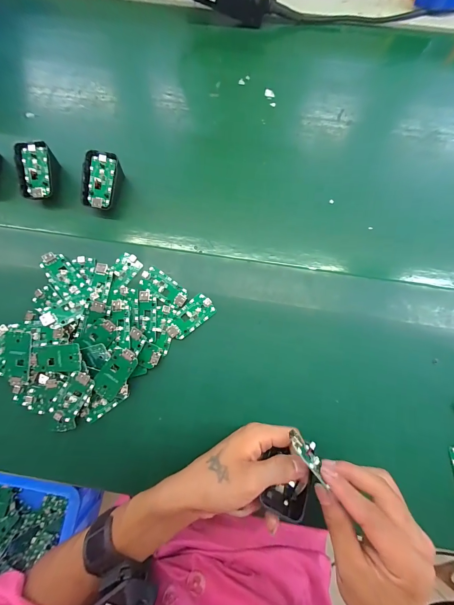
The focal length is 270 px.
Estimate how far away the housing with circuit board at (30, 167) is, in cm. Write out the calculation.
Edges: (31, 142), (36, 200)
True size ≈ 7.7 cm
Size in pixels = √((36 − 31)² + (200 − 142)²) = 58 px
Depth = focal length × true size ÷ size in pixels = 270 × 7.7 ÷ 58 = 35.8 cm
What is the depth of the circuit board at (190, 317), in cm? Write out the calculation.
Edges: (168, 334), (210, 300)
True size ≈ 6.8 cm
Size in pixels = √((210 − 168)² + (334 − 300)²) = 54 px
Depth = focal length × true size ÷ size in pixels = 270 × 6.8 ÷ 54 = 34.0 cm
